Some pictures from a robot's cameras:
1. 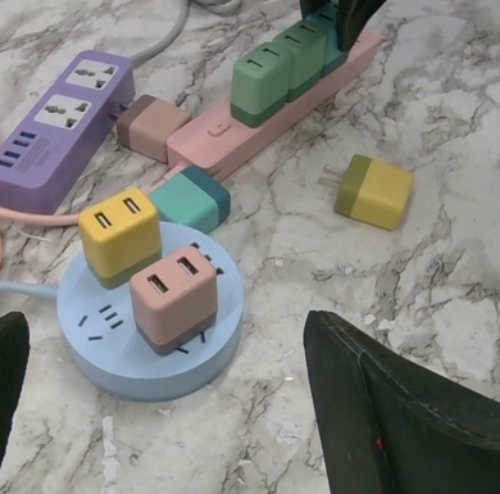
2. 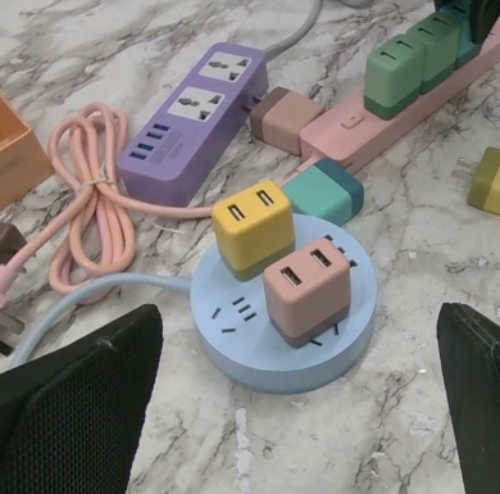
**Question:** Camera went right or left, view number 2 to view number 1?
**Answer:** right

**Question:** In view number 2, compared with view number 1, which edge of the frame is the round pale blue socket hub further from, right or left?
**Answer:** left

